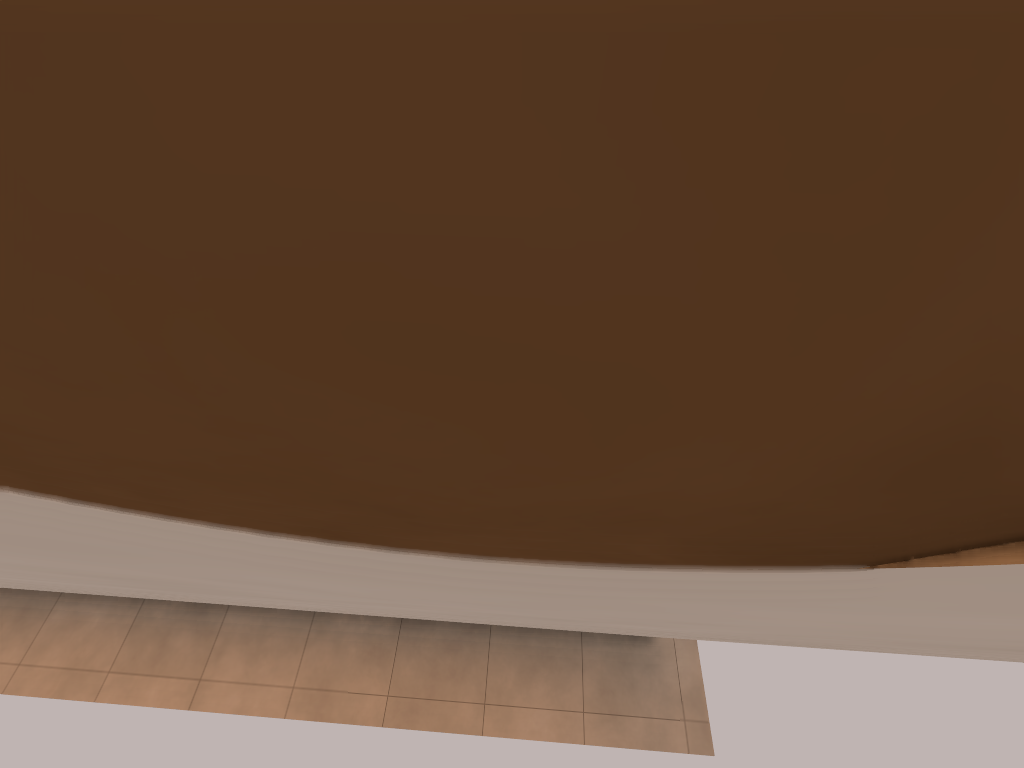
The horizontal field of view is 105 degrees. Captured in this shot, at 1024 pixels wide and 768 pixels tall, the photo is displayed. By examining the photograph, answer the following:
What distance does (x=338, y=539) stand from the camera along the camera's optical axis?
636mm

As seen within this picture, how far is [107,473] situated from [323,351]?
0.386 metres

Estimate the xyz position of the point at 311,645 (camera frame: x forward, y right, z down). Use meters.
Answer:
(1.362, -0.698, 0.910)

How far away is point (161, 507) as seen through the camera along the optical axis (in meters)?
0.509

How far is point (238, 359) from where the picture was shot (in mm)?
192

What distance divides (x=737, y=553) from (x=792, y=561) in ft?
0.312

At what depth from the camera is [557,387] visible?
19.5cm

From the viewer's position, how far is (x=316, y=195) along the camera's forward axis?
0.114 metres

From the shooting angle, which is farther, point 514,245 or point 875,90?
point 514,245

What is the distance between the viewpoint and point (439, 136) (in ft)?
0.320

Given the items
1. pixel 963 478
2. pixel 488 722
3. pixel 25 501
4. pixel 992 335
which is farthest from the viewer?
pixel 488 722

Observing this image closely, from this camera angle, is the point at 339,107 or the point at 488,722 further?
the point at 488,722

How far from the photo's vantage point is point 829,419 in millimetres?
204

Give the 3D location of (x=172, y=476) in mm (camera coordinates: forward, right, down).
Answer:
(379, -329, 90)

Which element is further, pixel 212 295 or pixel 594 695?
pixel 594 695

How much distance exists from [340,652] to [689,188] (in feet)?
5.605

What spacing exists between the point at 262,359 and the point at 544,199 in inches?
6.23

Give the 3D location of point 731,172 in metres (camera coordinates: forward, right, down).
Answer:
(0.101, 0.056, -0.054)

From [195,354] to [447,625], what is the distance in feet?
4.873

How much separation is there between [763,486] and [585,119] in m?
0.302

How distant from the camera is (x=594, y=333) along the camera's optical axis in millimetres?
158

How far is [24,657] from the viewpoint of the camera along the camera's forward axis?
1.349 metres

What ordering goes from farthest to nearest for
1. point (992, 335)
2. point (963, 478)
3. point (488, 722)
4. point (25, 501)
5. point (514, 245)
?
point (488, 722)
point (963, 478)
point (992, 335)
point (514, 245)
point (25, 501)
